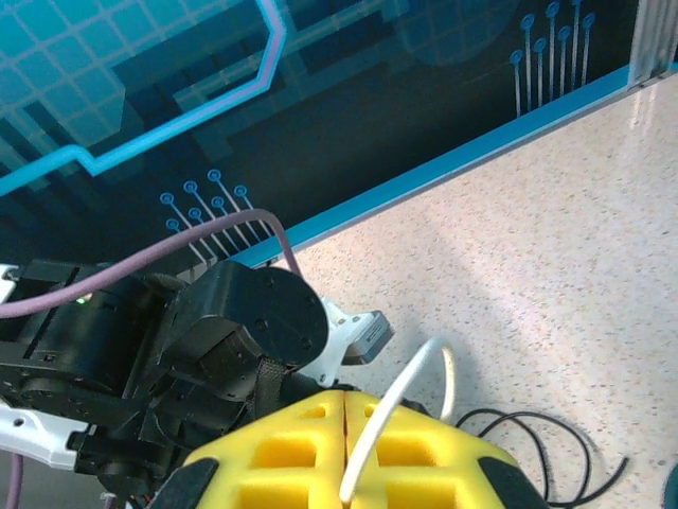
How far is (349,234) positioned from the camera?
22.83 inches

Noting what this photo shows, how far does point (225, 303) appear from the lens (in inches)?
7.53

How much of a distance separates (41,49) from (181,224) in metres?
0.253

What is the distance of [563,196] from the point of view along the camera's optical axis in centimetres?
49.5

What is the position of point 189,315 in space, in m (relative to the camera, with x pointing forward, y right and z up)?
(0.203, -0.074, -0.028)

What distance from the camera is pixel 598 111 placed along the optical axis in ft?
1.878

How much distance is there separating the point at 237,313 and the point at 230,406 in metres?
0.085

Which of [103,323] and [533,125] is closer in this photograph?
[103,323]

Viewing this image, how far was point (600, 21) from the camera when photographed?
0.575m

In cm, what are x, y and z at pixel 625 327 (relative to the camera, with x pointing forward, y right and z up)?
(37.3, 25.9, -6.2)

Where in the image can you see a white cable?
[394, 397]

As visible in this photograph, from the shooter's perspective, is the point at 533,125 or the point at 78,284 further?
the point at 533,125

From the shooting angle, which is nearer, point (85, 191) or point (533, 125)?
point (85, 191)

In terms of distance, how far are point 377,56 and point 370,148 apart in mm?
127

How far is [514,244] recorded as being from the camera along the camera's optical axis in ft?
1.556

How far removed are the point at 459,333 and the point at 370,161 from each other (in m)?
0.304

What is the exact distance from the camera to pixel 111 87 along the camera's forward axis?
46.1 cm

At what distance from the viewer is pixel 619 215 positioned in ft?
1.481
